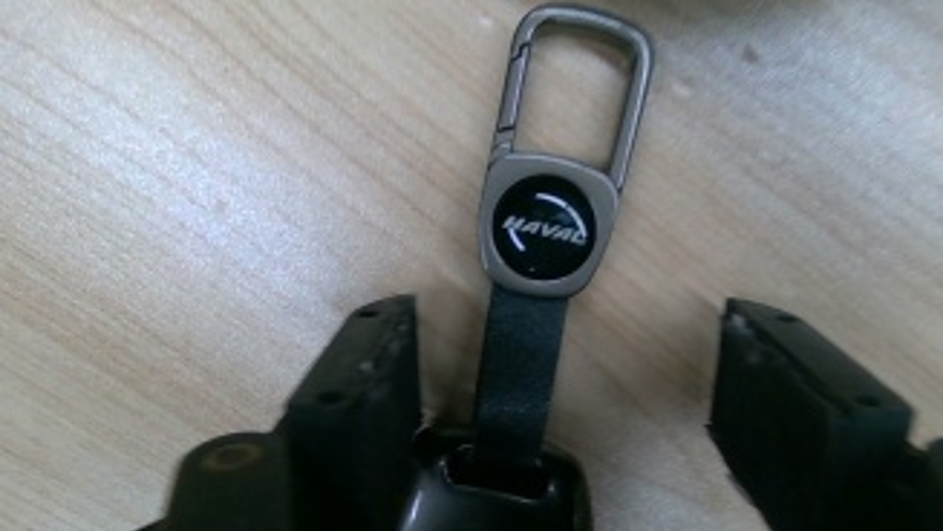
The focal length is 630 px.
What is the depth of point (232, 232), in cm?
10.3
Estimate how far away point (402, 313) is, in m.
0.096
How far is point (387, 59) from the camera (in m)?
0.097
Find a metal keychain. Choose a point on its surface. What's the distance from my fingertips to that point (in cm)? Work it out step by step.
Where the fingertips would meet: pixel (567, 359), depth ≈ 11.2 cm
Metal keychain: pixel (552, 200), depth ≈ 9.3 cm
Forward = object depth - fingertip depth = 9.3 - 11.2 = -1.9 cm
Right of the fingertips ≈ -0.4 cm
Down from the fingertips ≈ -2.5 cm
Distance = √(forward² + right² + down²) = √((-1.9)² + (-0.4)² + (-2.5)²) = 3.2 cm
